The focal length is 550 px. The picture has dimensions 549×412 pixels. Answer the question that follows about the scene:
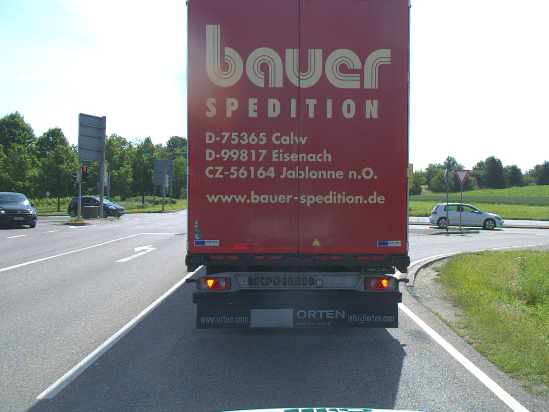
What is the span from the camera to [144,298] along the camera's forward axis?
8810 mm

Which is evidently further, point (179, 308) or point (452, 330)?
point (179, 308)

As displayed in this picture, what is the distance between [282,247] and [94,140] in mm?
32217

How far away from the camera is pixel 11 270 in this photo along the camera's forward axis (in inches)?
473

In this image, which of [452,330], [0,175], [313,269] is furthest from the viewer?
[0,175]

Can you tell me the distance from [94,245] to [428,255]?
10.4 m

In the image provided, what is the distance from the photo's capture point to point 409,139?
6.47m

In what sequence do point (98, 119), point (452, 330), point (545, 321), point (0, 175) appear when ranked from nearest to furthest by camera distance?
point (452, 330), point (545, 321), point (98, 119), point (0, 175)

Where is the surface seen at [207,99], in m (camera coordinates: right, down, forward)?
(-0.76, -1.15, 6.28)

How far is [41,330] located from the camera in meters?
6.62

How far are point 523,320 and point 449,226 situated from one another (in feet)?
75.5

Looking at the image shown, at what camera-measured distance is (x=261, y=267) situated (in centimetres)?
854

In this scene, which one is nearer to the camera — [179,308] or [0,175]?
[179,308]

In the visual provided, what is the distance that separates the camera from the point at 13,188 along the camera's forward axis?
74.3 meters

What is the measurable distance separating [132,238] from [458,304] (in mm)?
15068

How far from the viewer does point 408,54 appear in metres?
6.23

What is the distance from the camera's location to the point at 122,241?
19.5 metres

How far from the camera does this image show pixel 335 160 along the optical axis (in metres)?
6.40

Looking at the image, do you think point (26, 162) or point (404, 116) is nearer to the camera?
point (404, 116)

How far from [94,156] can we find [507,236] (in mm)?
25225

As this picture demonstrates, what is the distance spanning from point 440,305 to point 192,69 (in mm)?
5280

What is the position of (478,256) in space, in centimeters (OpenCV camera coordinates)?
(599, 142, 1606)

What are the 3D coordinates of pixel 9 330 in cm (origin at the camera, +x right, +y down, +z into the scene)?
(-311, 139, 665)
